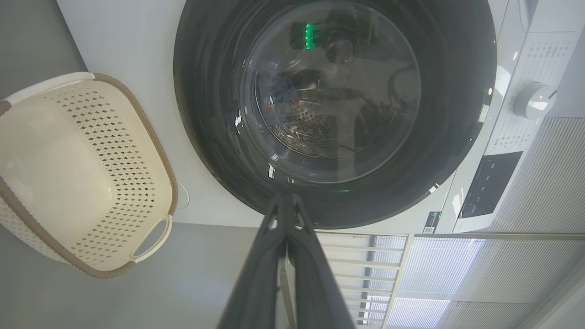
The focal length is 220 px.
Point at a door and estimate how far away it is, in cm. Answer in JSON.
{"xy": [206, 91], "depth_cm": 36.2}
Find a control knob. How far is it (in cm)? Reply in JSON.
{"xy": [533, 100], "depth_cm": 31.2}
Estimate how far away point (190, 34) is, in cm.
32.3
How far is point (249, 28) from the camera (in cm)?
33.6
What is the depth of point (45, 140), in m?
0.36
